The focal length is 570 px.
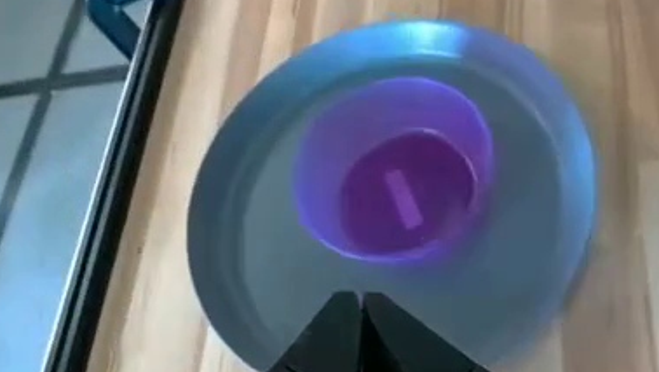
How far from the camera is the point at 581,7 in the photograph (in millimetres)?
394

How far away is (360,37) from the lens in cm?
41.9

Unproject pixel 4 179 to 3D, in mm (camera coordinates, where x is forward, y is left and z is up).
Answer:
(1961, 1148, 24)

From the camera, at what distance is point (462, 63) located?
1.301ft

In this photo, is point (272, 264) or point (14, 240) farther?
point (14, 240)

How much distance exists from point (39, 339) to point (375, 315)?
177.7 cm

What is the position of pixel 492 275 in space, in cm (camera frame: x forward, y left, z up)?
(32.7, -9.5, -5.2)

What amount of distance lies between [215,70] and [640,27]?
1.062 feet

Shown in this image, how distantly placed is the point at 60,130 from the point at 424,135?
189.5 cm

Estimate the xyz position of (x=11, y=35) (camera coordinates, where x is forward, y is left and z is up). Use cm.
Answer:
(235.1, 132.7, 62.3)

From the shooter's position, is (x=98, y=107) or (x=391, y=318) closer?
(x=391, y=318)

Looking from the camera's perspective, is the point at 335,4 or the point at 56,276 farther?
the point at 56,276

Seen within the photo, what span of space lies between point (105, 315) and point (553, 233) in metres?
0.319

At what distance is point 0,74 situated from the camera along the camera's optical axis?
7.396ft

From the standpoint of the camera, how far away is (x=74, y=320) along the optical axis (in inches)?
15.75

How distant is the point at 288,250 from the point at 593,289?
0.620 ft

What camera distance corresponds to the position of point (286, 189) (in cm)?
40.7

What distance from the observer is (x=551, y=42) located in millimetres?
390

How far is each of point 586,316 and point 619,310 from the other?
0.017 meters

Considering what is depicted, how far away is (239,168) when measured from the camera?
1.381 ft

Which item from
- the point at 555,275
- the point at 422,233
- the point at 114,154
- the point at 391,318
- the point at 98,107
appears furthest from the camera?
the point at 98,107

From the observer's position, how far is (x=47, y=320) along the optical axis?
1.610 metres

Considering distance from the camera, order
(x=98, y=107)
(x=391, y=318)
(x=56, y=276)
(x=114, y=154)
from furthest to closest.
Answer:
(x=98, y=107) > (x=56, y=276) > (x=114, y=154) > (x=391, y=318)
